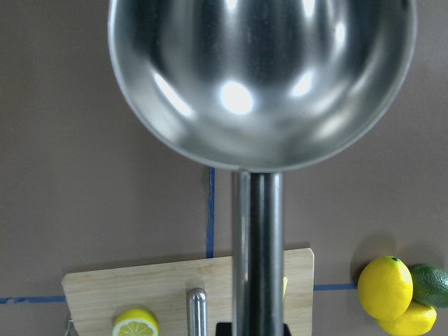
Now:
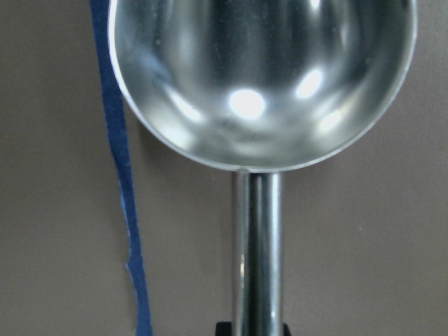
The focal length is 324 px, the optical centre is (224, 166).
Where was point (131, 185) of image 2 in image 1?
[214, 170]
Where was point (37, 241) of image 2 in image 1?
[169, 192]
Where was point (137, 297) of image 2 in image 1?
[209, 218]
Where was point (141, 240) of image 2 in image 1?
[214, 193]
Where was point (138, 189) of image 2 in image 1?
[217, 172]
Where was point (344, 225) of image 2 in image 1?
[299, 190]
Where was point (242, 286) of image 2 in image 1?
moved
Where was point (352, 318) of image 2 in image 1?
[299, 230]
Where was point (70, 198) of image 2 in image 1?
[186, 174]
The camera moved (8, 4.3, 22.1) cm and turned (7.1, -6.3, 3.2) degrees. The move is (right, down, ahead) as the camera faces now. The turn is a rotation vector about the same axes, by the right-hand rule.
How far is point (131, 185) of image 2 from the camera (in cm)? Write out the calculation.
Match in image 1: (214, 170)
Lens distortion: small
Without the rotation = (214, 170) rotated by (-7.1, 6.3, -3.2) degrees = (251, 210)
Disparity in x = 251 - 131 = 120 px
Pixels from centre = 251 - 224 = 27 px
Depth = (focal length × move right - pixels from centre × move ahead) / disparity = (324 × 8 - 27 × 22.1) / 120 = (2592 - 596.7) / 120 = 1995.3 / 120 = 16.6 cm
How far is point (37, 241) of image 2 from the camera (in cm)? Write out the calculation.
Match in image 1: (169, 192)
Lens distortion: small
Without the rotation = (169, 192) rotated by (-7.1, 6.3, -3.2) degrees = (207, 235)
Disparity in x = 207 - 37 = 170 px
Pixels from centre = 207 - 224 = -17 px
Depth = (focal length × move right - pixels from centre × move ahead) / disparity = (324 × 8 - (-17) × 22.1) / 170 = (2592 - (-375.7)) / 170 = 2967.7 / 170 = 17.5 cm
